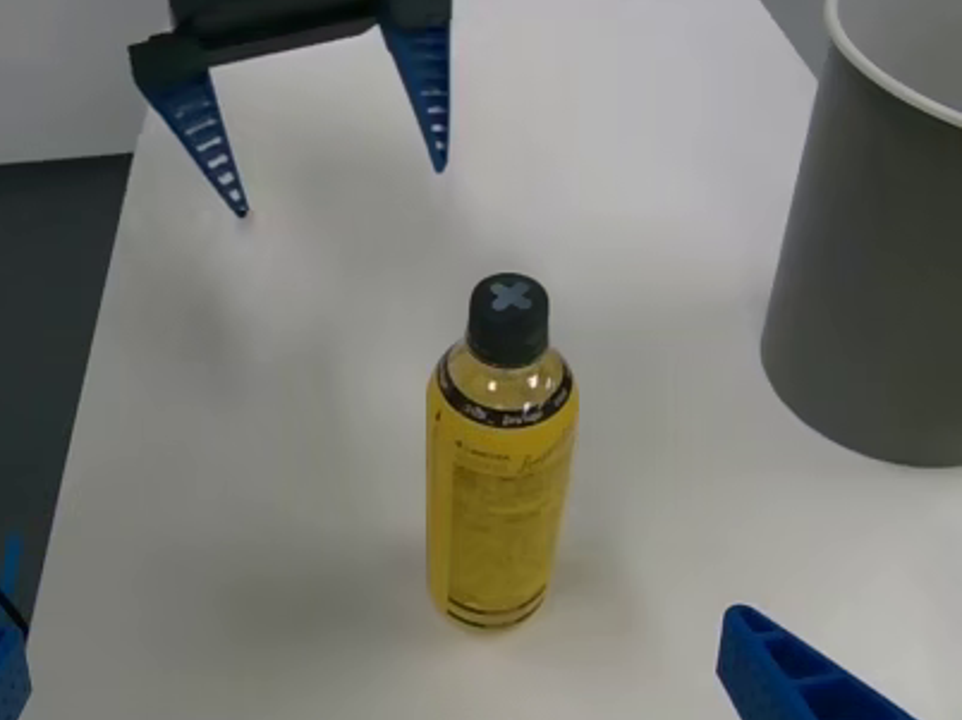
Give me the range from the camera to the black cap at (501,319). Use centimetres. Around 31.9 centimetres
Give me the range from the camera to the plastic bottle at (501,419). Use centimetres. Around 34.2 centimetres
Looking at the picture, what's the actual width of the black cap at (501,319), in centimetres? Around 2.7 centimetres
